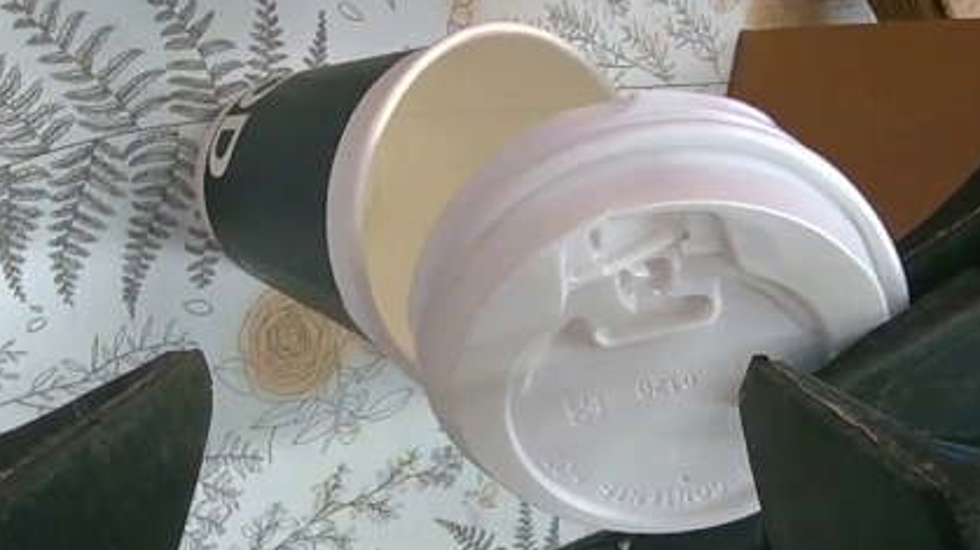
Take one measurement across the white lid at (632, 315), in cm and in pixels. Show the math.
True size ≈ 7.8 cm
Edges: (508, 488), (771, 124)
Apparent size = √((771 - 508)² + (488 - 124)²) = 449 px
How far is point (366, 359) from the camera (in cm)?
32.2
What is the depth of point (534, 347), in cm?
14.9
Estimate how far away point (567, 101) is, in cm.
22.1
